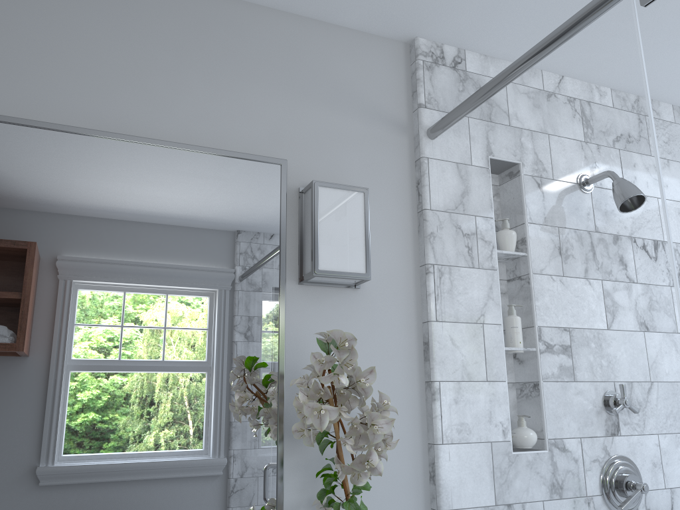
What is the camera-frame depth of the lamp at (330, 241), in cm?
155.6
